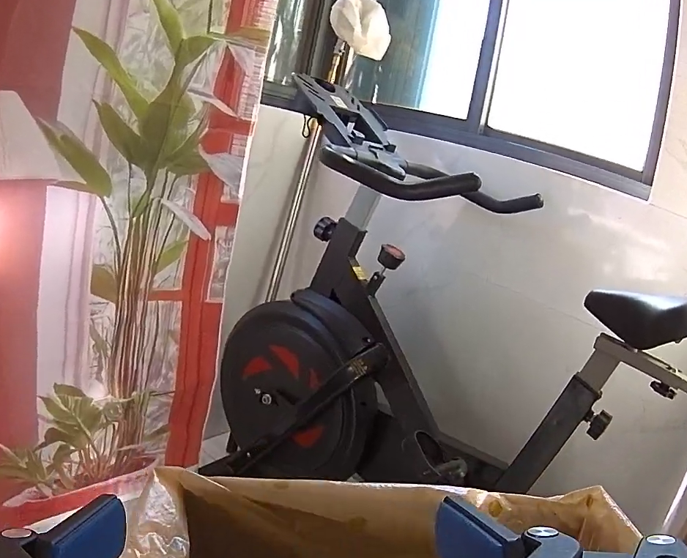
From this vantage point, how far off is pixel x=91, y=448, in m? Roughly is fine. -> 0.9 m
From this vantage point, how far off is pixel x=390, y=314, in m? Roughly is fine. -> 1.4 m
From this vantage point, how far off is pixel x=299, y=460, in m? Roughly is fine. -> 1.2 m
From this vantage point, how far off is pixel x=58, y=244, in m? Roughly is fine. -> 0.7 m
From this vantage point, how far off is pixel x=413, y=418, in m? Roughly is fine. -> 1.1 m
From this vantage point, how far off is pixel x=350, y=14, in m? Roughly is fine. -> 1.4 m
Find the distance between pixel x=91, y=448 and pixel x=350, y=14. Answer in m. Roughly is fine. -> 1.3 m
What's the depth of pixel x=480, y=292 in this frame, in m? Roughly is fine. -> 1.3 m
